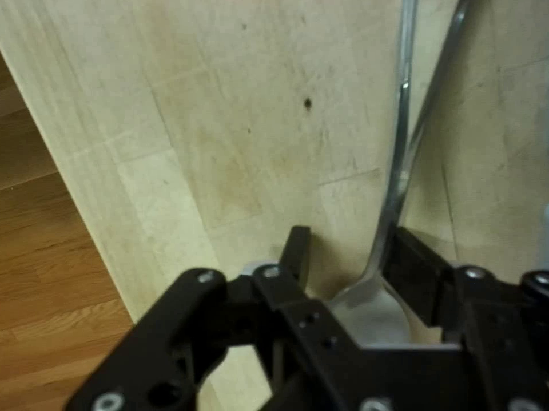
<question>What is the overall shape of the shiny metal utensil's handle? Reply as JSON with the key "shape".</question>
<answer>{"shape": "long and thin"}</answer>
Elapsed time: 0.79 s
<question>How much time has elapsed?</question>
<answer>0.79 s</answer>
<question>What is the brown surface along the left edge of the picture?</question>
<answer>A wood floor</answer>
<question>Need depth of the spot at (372, 320) from the camera.</question>
<answer>17.7 centimeters</answer>
<question>Depth reading at pixel (120, 289)?</question>
<answer>17.4 centimeters</answer>
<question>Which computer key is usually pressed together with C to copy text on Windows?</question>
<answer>The Ctrl key</answer>
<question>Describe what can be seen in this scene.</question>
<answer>A black gripper reaches in from the bottom of the picture over a pale wooden surface. Shiny metal utensil parts lie between its fingers and stretch up towards the top right. A darker, reddish-brown wood floor shows on the left.</answer>
